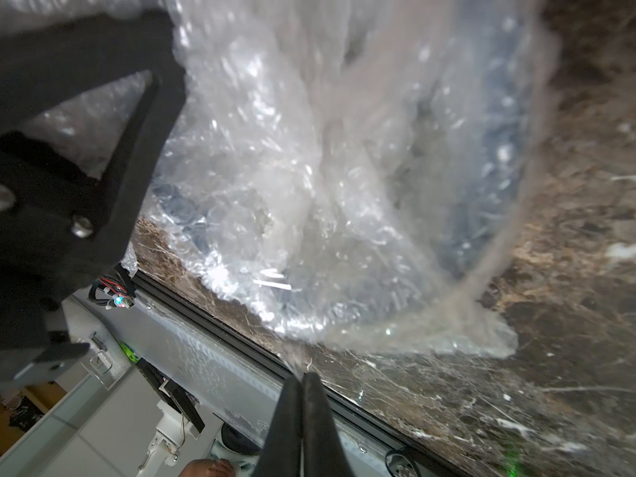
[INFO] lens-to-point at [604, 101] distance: 3.3 in
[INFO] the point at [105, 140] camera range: 3.3 in
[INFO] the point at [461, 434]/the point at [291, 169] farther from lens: the point at [461, 434]
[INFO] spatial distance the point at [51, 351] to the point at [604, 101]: 7.0 in
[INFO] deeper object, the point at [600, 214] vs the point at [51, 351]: the point at [600, 214]
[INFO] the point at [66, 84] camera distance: 2.3 in
